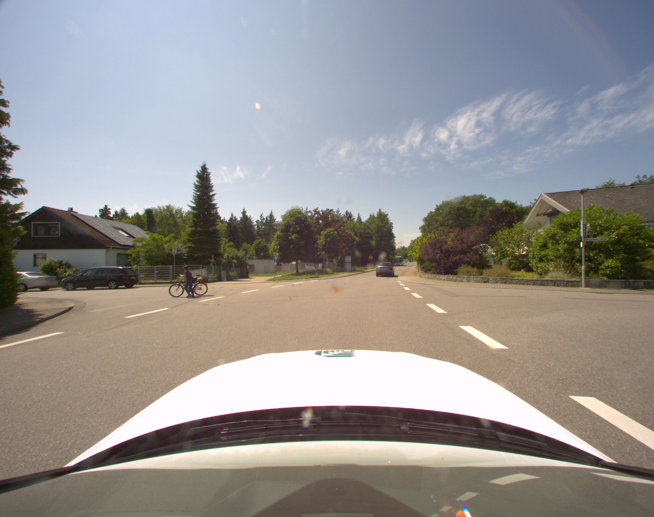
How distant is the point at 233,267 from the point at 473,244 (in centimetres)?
2886

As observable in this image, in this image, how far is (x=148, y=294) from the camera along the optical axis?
13.5m

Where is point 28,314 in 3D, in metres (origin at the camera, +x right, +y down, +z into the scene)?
(-9.75, 1.82, 7.88)

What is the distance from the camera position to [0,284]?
8.15 metres

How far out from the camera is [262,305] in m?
8.77

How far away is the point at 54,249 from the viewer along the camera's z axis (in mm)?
23135

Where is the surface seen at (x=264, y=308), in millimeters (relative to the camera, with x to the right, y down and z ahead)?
(-2238, 1682, 8157)

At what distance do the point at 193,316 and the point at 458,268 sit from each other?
1936 centimetres

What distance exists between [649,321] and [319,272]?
2861cm

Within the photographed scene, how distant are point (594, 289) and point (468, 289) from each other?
583 cm

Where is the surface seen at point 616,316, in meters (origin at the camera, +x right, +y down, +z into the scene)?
(7.27, 1.50, 6.25)

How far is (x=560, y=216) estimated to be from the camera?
669 inches

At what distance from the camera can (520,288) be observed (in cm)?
1335

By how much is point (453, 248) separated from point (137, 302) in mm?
21841

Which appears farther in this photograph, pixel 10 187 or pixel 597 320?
pixel 10 187

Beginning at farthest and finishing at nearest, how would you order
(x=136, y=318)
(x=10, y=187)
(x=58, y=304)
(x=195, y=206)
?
(x=195, y=206) → (x=58, y=304) → (x=10, y=187) → (x=136, y=318)

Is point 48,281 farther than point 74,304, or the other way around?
point 48,281

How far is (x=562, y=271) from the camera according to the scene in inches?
574

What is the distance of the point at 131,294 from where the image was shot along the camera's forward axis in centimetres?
1371

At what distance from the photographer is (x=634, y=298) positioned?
29.4ft

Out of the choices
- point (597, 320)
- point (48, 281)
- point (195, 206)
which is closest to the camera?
point (597, 320)

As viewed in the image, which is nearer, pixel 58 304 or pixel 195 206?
pixel 58 304

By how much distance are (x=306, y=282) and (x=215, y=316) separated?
43.5 feet
